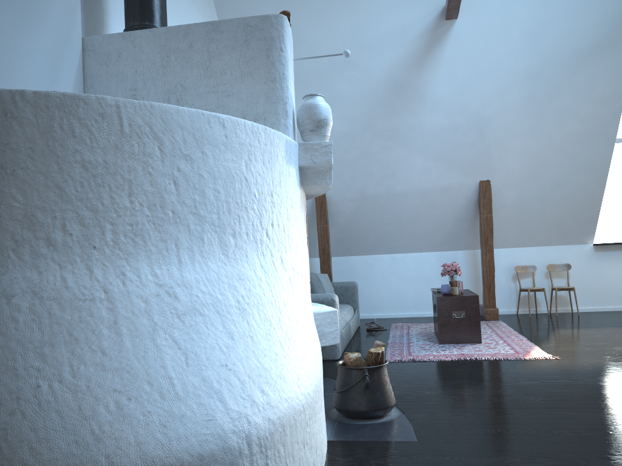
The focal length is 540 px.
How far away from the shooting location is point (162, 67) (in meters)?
3.02

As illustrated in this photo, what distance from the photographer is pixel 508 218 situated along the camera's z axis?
748cm

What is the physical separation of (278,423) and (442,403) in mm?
1841

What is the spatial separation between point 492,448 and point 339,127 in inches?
193

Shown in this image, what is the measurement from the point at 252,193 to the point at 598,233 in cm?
2301

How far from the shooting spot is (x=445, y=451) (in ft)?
8.51

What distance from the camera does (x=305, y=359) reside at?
2.35 m

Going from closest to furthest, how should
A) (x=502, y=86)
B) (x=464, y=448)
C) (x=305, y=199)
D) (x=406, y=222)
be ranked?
(x=464, y=448) < (x=305, y=199) < (x=502, y=86) < (x=406, y=222)

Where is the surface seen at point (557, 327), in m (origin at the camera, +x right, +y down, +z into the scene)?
(2.88, 1.10, 6.30)

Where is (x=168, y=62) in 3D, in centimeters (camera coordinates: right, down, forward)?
(-80, -96, 302)

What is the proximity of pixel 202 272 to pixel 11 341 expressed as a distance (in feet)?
2.23

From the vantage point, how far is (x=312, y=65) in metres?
6.38

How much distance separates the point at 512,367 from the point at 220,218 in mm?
3123

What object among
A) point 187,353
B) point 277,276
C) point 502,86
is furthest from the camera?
point 502,86

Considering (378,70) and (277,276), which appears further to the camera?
(378,70)

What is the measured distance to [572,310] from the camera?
24.6 ft

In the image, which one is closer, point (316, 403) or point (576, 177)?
point (316, 403)

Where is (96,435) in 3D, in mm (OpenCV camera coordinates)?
(-617, 584, 1547)

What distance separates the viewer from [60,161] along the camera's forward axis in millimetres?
1865

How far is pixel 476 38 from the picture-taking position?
6006 millimetres

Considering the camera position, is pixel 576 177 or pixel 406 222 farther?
pixel 406 222

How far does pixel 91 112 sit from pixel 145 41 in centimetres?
131

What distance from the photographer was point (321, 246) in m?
7.60
